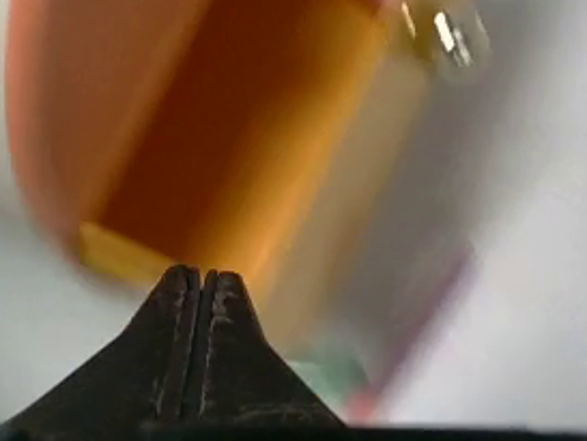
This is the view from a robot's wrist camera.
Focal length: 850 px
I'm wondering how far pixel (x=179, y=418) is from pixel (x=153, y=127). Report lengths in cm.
approx 23.6 cm
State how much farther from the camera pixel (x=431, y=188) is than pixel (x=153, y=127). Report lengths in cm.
Depth difference is 8.4 cm.
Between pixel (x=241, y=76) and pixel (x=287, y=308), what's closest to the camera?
It looks like pixel (x=287, y=308) is nearer.
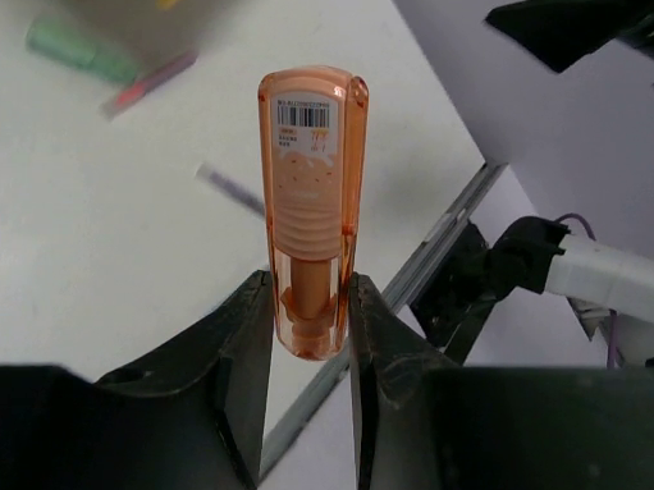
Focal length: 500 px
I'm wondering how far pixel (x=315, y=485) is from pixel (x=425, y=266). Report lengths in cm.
approx 29.5 cm
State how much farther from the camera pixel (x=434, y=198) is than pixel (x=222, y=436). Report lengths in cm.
Depth difference is 62.4 cm.
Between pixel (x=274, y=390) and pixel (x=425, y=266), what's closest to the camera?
It looks like pixel (x=274, y=390) is nearer.
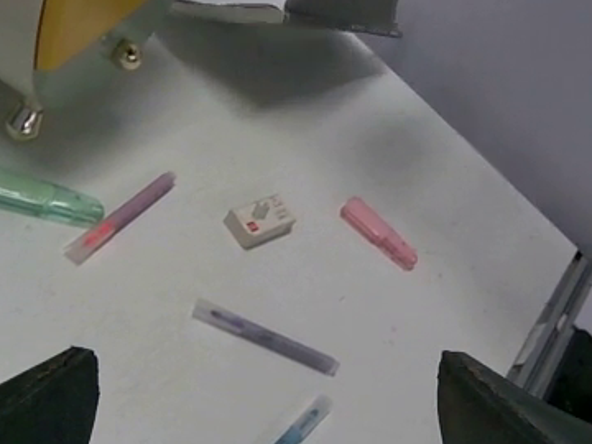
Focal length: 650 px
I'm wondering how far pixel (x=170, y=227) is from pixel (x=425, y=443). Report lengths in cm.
approx 26.1 cm
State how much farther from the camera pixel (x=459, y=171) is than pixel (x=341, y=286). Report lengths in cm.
Depth difference is 20.3 cm.
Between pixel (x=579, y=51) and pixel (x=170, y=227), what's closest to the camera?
It looks like pixel (x=170, y=227) is nearer.
